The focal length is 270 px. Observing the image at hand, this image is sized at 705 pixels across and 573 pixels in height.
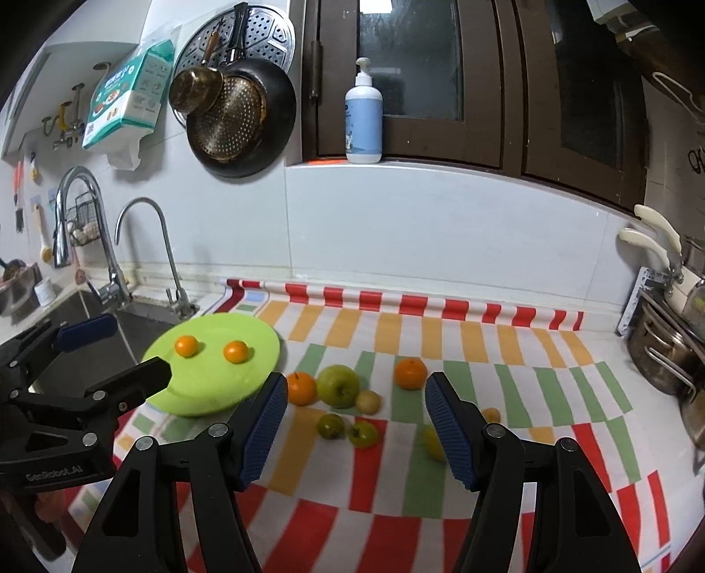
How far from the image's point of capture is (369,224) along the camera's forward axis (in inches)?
16.84

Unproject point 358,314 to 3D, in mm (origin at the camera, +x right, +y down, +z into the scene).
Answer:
(3, 20, 469)

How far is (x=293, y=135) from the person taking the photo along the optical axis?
0.397m

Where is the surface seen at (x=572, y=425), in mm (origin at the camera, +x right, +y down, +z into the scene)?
(275, 155, 237)

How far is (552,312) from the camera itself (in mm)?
406

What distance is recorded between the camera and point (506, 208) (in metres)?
0.366

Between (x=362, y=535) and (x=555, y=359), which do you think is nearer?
(x=362, y=535)

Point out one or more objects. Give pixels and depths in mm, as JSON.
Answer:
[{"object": "soap bottle", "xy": [364, 119], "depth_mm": 348}, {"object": "lime green plate", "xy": [194, 388], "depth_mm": 296}, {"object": "green apple", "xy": [338, 386], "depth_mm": 279}]

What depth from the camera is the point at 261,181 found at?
1.377 feet

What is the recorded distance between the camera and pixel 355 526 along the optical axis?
0.571 feet

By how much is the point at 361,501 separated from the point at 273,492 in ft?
0.267

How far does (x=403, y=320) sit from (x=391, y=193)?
0.685 feet

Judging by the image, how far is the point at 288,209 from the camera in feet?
1.441

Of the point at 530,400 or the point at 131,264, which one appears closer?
the point at 530,400

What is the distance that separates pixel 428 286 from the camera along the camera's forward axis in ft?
1.499

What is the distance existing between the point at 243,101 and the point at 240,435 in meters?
0.447

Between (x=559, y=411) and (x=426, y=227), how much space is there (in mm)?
339

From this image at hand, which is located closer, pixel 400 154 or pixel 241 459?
pixel 241 459
